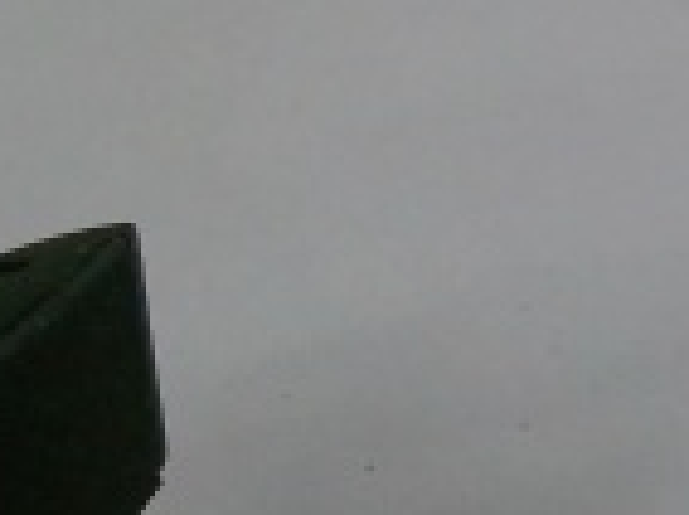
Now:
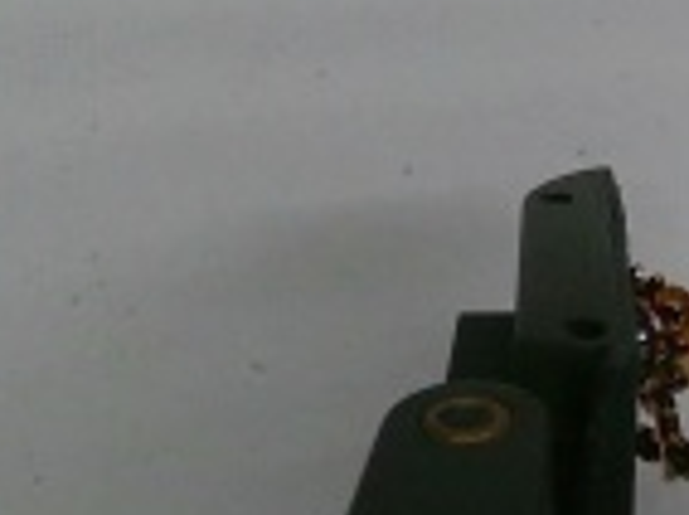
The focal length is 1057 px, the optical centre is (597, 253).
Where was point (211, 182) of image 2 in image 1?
[188, 513]
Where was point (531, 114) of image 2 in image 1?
[472, 400]
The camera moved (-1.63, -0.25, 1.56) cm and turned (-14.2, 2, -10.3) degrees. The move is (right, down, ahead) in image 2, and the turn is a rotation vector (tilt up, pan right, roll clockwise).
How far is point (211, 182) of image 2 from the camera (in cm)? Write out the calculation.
Match in image 1: (188, 513)
Lens distortion: small
Without the rotation = (188, 513) rotated by (14.2, -2, 10.3) degrees = (138, 170)
Shift in x = 138 − 211 = -73 px
Pixels from centre = 138 − 597 = -459 px
Depth = (focal length × move right − pixels from centre × move ahead) ÷ shift = (1057 × (-1.63) − (-459) × 1.56) ÷ (-73) = (-1722.91 − (-716.04)) ÷ (-73) = -1006.87 ÷ (-73) = 13.8 cm
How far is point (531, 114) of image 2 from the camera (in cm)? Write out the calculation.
Match in image 1: (472, 400)
Lens distortion: small
Without the rotation = (472, 400) rotated by (14.2, -2, 10.3) degrees = (434, 110)
Shift in x = 434 − 531 = -97 px
Pixels from centre = 434 − 597 = -163 px
Depth = (focal length × move right − pixels from centre × move ahead) ÷ shift = (1057 × (-1.63) − (-163) × 1.56) ÷ (-97) = (-1722.91 − (-254.28)) ÷ (-97) = -1468.63 ÷ (-97) = 15.1 cm
